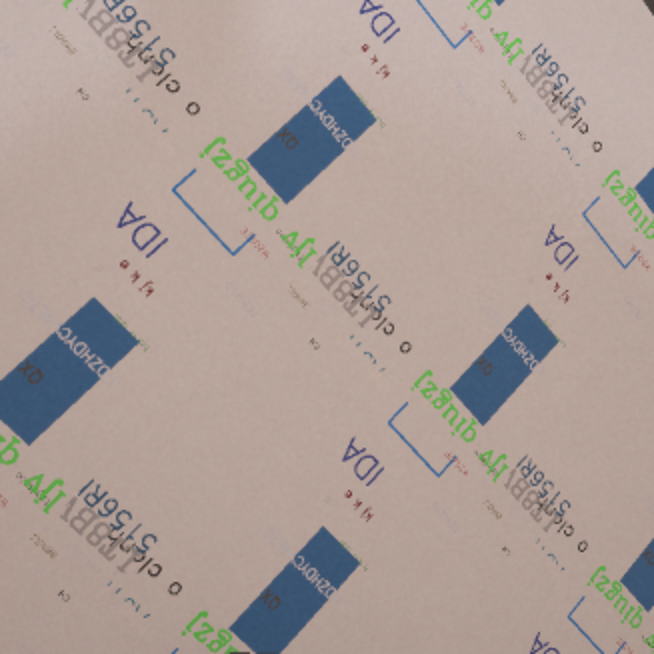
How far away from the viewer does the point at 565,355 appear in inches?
5.85

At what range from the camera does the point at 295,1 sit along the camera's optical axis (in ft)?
0.416

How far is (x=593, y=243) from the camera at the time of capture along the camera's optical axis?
14.8 cm

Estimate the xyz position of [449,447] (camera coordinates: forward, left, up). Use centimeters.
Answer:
(14.3, -2.2, -2.1)

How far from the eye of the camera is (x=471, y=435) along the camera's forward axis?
14.4cm

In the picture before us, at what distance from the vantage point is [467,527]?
5.75 inches

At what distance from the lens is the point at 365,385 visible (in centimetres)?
13.7

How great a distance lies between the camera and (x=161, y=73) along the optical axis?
4.80 inches

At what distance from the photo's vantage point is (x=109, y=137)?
0.397 ft

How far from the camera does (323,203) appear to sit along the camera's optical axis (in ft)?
0.433
